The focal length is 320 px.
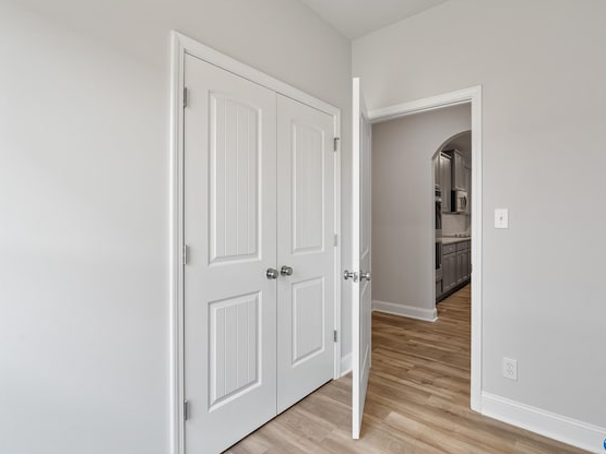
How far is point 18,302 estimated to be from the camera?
112cm

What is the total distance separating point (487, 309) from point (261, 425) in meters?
1.58

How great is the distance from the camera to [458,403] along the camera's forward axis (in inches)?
83.1

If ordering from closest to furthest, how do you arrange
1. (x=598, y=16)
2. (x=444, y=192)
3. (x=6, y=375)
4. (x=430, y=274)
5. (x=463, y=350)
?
(x=6, y=375) < (x=598, y=16) < (x=463, y=350) < (x=430, y=274) < (x=444, y=192)

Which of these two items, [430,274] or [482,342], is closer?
[482,342]

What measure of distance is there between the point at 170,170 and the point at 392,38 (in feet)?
6.59

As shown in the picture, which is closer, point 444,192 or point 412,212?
point 412,212

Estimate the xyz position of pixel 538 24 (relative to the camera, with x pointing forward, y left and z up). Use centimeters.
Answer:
(180, -139, 119)

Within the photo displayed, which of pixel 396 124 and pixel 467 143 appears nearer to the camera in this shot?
pixel 396 124

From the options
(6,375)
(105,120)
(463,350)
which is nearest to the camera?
(6,375)

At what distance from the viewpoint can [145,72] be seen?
1.41 metres

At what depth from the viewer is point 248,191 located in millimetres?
1823

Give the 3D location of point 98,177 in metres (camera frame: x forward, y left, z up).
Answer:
(1.28, 0.79, 0.19)

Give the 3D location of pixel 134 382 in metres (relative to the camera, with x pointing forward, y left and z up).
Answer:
(1.39, 0.71, -0.66)

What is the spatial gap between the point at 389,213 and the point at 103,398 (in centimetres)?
367

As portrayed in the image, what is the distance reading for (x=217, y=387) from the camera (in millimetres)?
1695

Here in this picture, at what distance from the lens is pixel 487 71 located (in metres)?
1.99

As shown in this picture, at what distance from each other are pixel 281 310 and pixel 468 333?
2504 mm

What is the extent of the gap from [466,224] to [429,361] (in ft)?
15.7

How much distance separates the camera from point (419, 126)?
393 cm

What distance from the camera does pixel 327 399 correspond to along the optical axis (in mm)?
2213

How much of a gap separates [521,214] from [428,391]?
4.58 ft

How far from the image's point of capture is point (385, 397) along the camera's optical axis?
7.25 feet
